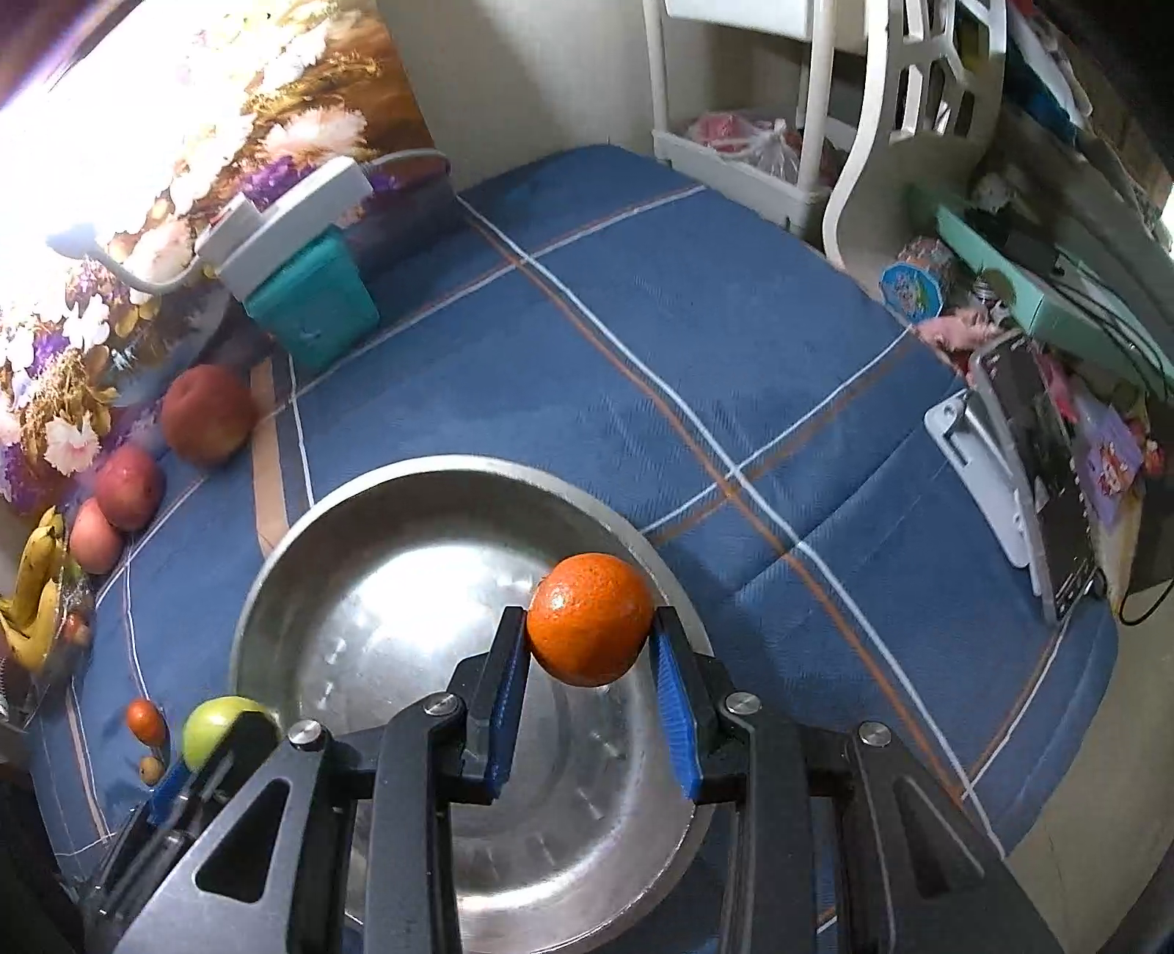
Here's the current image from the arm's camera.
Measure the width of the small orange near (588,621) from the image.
29 mm.
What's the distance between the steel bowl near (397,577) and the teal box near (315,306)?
192 mm.
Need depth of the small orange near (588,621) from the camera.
103 mm.
